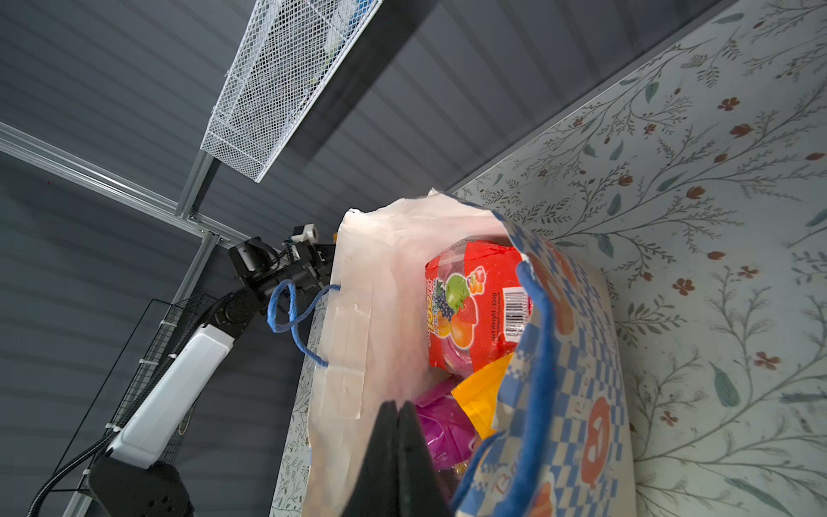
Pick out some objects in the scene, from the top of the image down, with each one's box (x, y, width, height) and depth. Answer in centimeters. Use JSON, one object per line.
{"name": "white wire mesh shelf", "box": [201, 0, 181, 182], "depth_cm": 44.1}
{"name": "red fruit snack package", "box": [426, 238, 105, 139], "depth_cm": 29.0}
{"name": "yellow package", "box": [451, 353, 62, 86], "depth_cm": 23.9}
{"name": "purple plastic package", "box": [414, 377, 62, 94], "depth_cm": 27.3}

